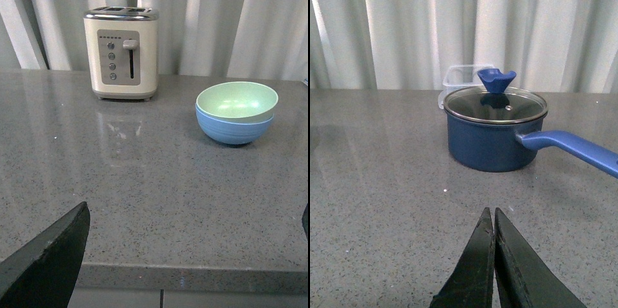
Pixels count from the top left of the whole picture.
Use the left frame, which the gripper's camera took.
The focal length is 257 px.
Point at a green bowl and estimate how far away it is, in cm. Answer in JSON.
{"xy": [236, 101], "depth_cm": 48.7}
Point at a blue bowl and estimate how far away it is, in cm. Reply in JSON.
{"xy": [233, 128], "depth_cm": 39.7}
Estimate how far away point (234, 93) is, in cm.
48.2
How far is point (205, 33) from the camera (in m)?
0.736
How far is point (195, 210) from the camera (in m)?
0.308
